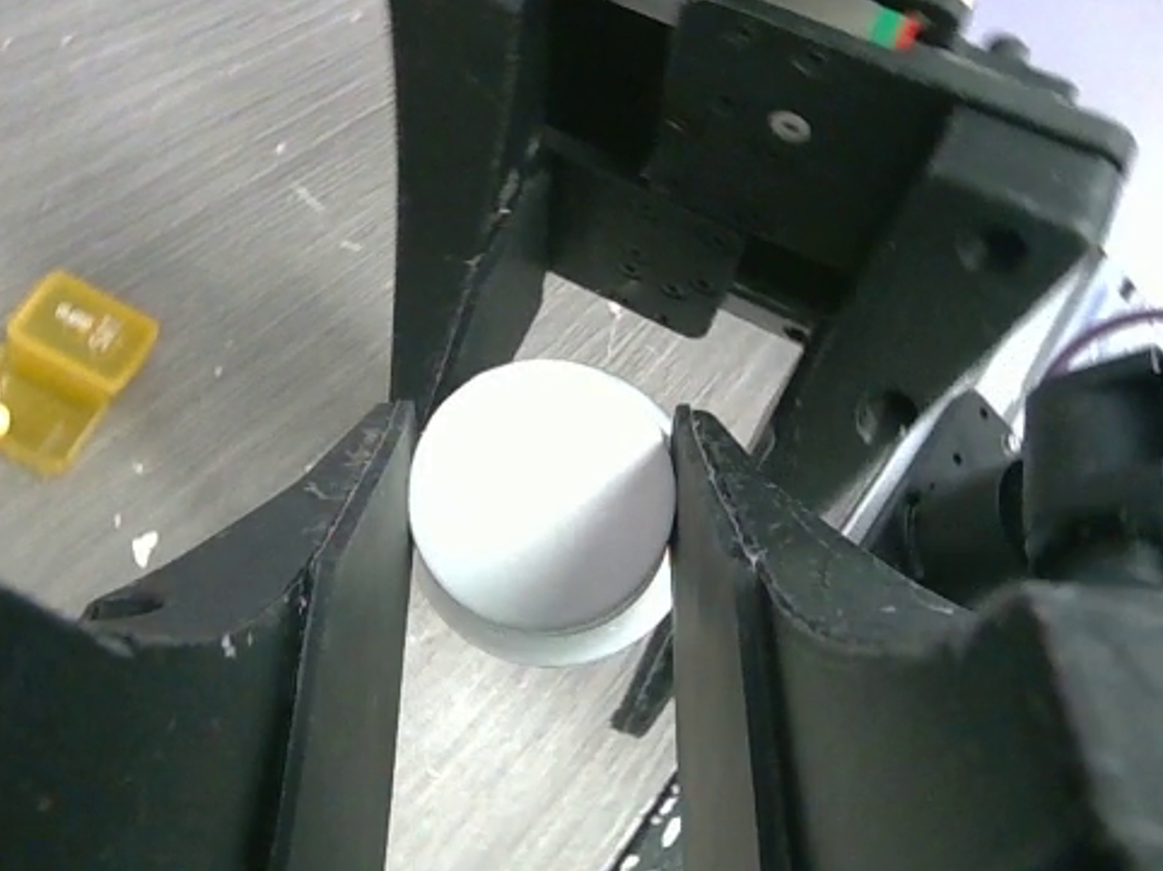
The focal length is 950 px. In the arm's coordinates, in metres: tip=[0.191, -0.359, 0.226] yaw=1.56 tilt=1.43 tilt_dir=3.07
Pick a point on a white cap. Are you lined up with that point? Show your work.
White cap: at (544, 476)
Where the gripper would land if lowered vertically: (534, 429)
Error right in the image ≈ -0.003 m
Error up in the image ≈ -0.012 m
Image right, in the arm's axes = (cos(yaw), sin(yaw)) = (cos(1.56), sin(1.56)) = (0.011, 1.000)
Image up, in the arm's axes = (-sin(yaw), cos(yaw)) = (-1.000, 0.011)
Move = error right · image right + error up · image up = -0.003 · (0.011, 1.000) + (-0.012) · (-1.000, 0.011) = (0.012, -0.003) m
Target = tip + move = (0.191, -0.359) + (0.012, -0.003) = (0.203, -0.362) m
Length of the move = √(0.012² + (-0.003)²) = 0.012 m
Lined up (within 0.02 m)? 0.012 < 0.02, so yes
